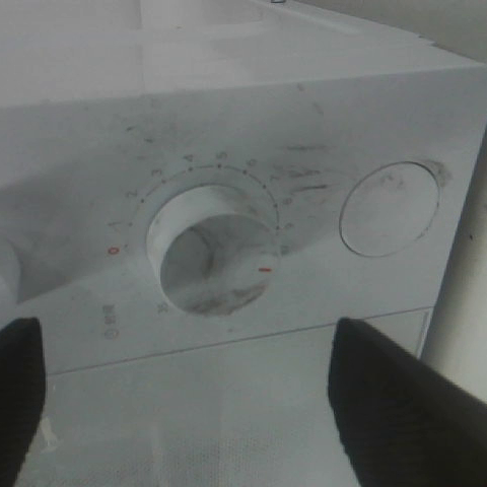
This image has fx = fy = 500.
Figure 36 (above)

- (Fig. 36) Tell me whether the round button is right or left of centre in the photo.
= right
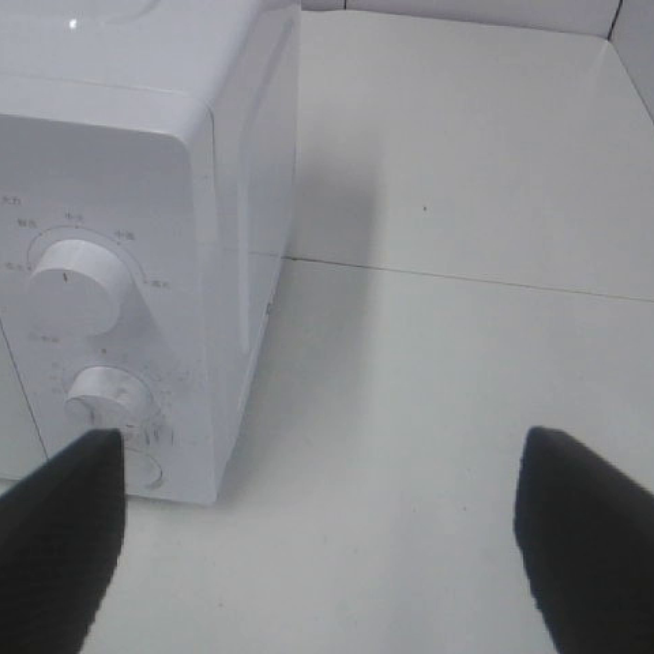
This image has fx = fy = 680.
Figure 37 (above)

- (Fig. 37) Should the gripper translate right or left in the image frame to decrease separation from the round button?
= left
